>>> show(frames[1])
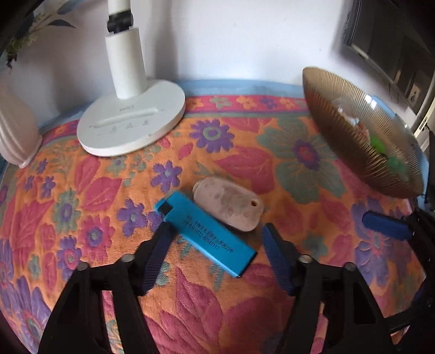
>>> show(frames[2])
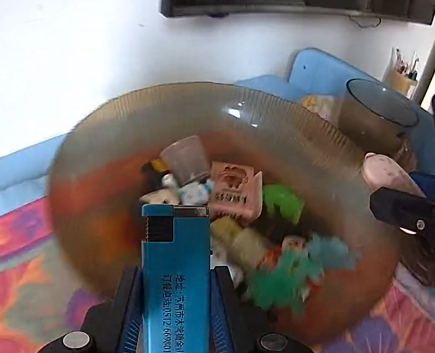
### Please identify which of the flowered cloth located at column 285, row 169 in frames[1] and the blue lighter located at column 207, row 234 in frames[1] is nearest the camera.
blue lighter

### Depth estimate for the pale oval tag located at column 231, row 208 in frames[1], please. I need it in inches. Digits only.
4.9

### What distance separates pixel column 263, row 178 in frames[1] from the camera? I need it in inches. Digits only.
6.1

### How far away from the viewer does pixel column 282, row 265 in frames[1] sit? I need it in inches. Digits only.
3.0

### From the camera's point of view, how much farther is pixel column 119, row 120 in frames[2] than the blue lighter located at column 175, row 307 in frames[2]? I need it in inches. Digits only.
7.4

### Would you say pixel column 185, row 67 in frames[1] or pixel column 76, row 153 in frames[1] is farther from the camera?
pixel column 185, row 67 in frames[1]

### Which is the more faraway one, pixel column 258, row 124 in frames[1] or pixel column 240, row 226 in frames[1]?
pixel column 258, row 124 in frames[1]

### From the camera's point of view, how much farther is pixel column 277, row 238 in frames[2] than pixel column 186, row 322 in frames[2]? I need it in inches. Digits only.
7.3

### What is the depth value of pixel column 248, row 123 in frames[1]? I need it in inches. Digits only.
7.8

